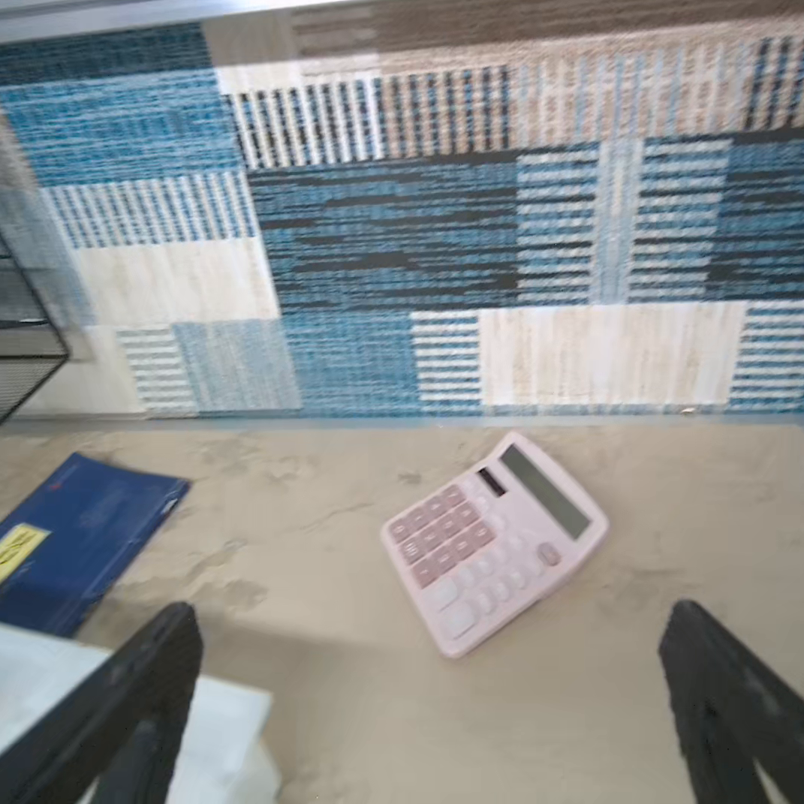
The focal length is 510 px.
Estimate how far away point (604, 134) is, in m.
0.403
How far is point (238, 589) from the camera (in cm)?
39.2
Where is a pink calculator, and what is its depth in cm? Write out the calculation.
Position in the image: (487, 546)
Endpoints: (412, 598), (574, 480)
Apparent span = √((574 - 412)² + (598 - 480)²) = 200 px
True span ≈ 14.3 cm
Distance = focal length · true span / apparent span = 510 · 14.3 / 200 = 36.5 cm
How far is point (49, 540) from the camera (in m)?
0.435
